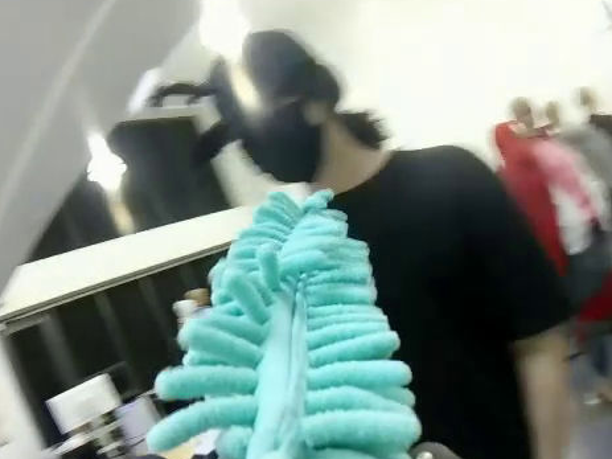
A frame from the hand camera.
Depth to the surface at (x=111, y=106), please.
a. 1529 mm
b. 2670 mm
b
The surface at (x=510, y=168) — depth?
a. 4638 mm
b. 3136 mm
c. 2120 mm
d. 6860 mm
c
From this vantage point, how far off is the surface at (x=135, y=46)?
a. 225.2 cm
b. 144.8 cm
a
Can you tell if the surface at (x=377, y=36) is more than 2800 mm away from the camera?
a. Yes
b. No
a
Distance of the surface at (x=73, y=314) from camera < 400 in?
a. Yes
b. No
a
